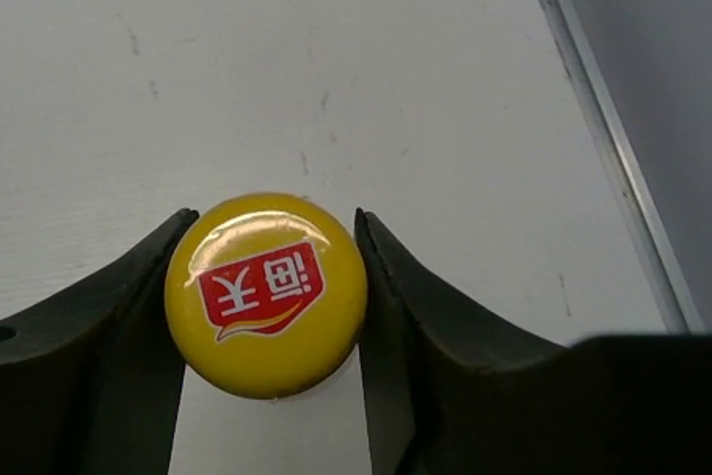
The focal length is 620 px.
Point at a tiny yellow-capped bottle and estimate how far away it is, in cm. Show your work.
Location: (265, 275)
Endpoints: (265, 193), (265, 397)
Apparent size = 397 - 193 = 204 px
True size ≈ 3.5 cm
Distance from the camera = focal length · true size / apparent size = 620 · 3.5 / 204 = 10.6 cm
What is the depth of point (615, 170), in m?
0.415
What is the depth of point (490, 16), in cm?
42.0
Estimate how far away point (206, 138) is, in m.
0.377
